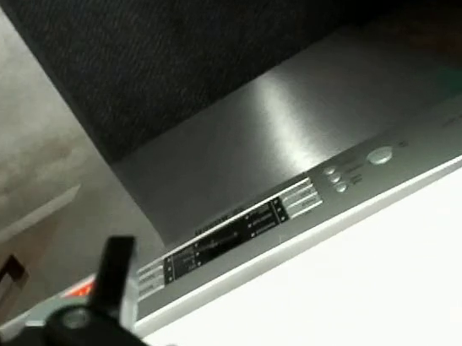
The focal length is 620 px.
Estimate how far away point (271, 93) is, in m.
0.988
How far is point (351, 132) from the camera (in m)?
0.631
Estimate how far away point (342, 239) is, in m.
0.452
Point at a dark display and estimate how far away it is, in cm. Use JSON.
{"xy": [234, 233], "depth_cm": 53.5}
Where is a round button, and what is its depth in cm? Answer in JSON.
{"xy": [380, 154], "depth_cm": 51.0}
